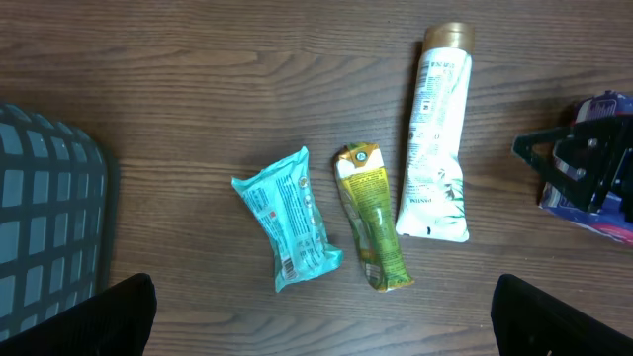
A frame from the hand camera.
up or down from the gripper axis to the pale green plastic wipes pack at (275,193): down
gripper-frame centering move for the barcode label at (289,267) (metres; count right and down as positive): (-0.028, 0.147)
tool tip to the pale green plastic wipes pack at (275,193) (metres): 0.225
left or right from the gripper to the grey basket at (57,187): left
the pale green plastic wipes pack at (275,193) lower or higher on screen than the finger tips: higher
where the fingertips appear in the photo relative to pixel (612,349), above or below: above
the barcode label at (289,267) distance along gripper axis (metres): 0.177
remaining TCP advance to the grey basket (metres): 0.146
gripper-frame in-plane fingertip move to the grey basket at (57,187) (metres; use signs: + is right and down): (-0.200, 0.041)
